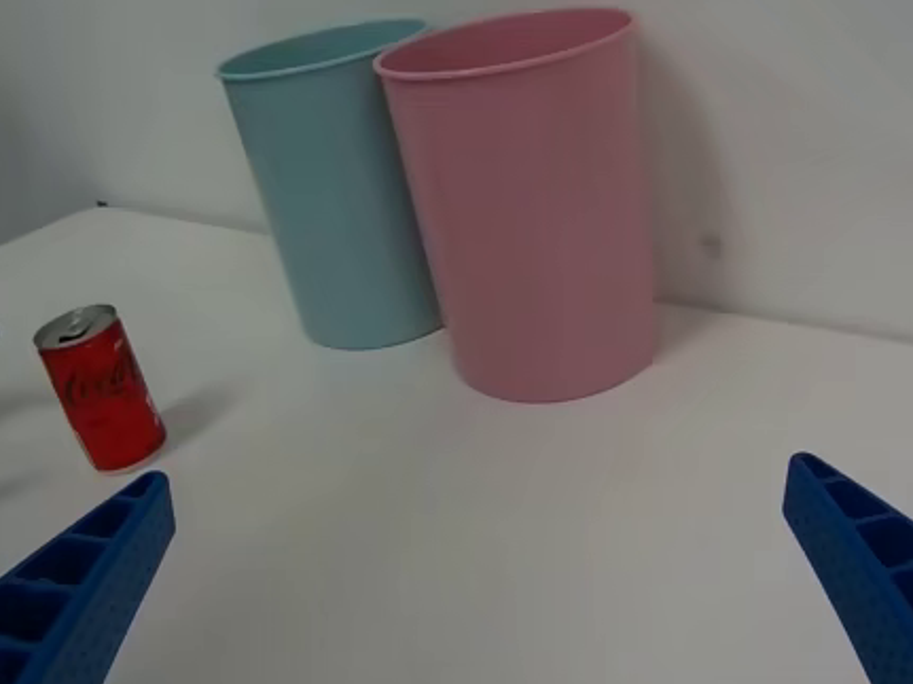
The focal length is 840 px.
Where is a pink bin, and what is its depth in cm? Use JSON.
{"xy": [530, 204], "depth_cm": 48.0}
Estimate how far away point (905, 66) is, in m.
0.47
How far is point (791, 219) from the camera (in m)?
0.55
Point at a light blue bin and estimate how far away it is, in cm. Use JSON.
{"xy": [335, 183], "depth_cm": 58.5}
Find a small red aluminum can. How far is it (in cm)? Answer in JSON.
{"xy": [98, 390], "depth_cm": 53.6}
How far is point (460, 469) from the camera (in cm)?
50.0
